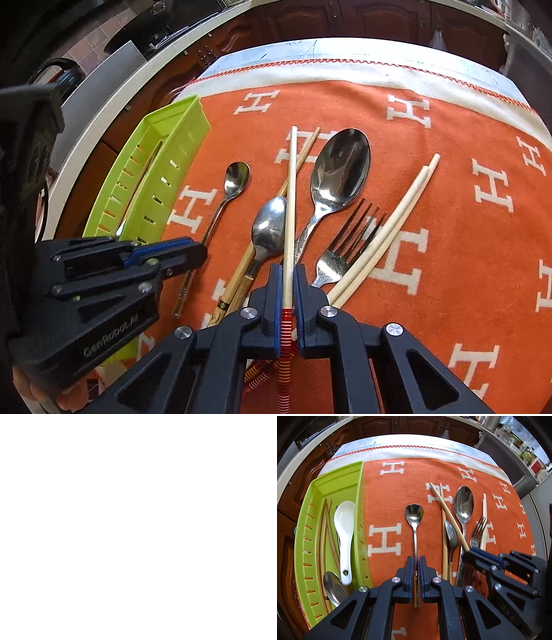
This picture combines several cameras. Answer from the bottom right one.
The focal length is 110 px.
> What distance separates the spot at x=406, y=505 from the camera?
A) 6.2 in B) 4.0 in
A
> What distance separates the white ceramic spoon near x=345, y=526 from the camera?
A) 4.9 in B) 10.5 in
A
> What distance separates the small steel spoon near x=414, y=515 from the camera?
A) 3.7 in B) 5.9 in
B
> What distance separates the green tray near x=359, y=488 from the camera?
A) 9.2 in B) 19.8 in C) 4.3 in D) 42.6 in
C
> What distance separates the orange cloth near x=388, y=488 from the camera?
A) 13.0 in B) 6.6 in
B
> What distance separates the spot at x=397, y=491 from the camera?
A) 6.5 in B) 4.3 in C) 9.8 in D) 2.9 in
A
